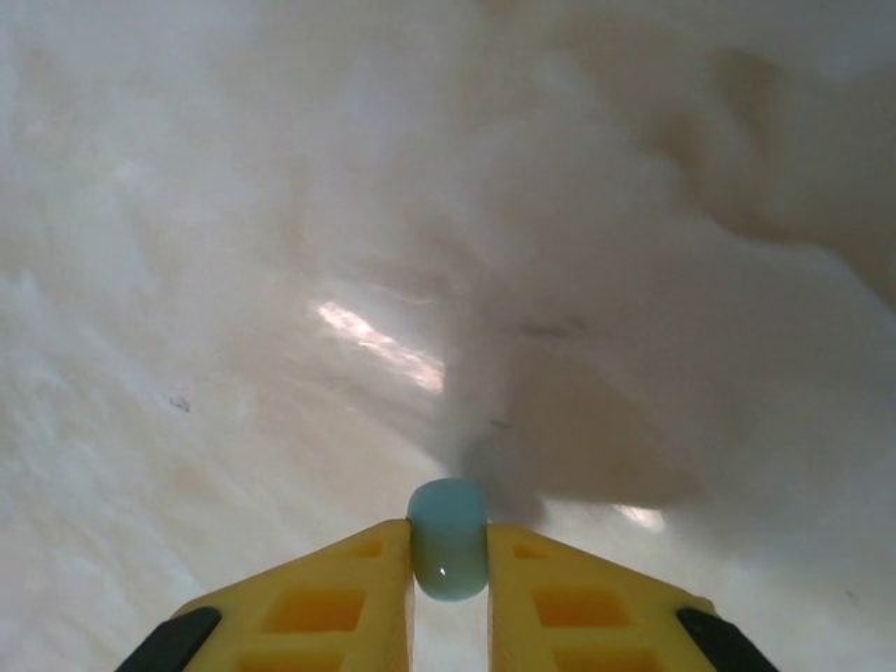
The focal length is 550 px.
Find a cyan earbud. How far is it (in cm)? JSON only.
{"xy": [448, 535], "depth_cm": 8.8}
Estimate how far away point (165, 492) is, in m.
0.135
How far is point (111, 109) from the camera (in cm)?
10.1
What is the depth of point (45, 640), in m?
0.182
